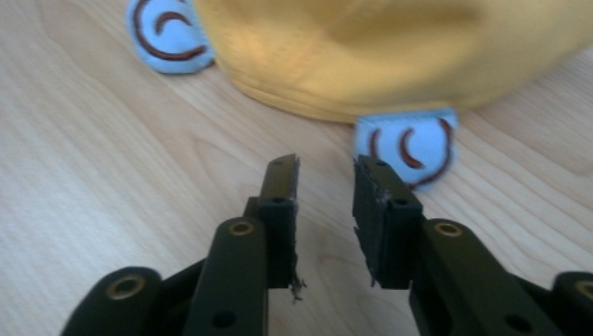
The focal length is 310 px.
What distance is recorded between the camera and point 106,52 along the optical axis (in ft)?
0.509

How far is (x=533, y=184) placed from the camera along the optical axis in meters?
0.146

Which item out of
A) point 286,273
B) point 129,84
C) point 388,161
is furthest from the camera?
point 129,84

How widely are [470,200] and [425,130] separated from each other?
0.142 feet

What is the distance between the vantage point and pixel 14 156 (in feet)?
0.429

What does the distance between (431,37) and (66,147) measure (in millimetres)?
157

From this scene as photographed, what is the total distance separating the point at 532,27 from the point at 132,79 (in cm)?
17.0

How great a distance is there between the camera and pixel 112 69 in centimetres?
15.2

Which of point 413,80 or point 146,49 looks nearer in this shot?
point 413,80

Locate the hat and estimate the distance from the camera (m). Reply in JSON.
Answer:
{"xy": [390, 48], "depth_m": 0.113}

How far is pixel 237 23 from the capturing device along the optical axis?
127 millimetres

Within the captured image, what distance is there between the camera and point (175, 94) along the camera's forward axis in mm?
149

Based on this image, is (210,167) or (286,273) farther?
(210,167)

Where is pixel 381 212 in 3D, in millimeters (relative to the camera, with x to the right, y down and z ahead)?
(21, 11, 77)

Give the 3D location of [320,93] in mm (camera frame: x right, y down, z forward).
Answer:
(11, -32, 130)

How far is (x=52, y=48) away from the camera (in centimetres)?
15.3

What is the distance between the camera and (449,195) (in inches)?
5.51

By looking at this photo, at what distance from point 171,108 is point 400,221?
0.390 ft
